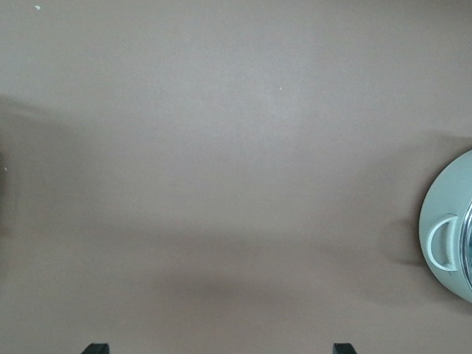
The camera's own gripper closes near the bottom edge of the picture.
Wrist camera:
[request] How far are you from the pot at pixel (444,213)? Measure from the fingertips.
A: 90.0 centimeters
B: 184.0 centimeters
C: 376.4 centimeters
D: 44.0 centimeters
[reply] D
